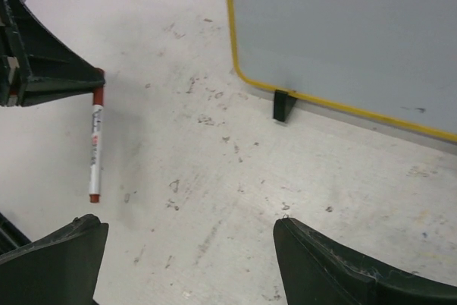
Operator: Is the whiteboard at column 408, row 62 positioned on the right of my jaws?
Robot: Yes.
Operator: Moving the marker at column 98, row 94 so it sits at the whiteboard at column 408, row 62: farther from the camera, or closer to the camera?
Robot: Closer.
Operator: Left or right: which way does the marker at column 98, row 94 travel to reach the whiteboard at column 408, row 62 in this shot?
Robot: Right.
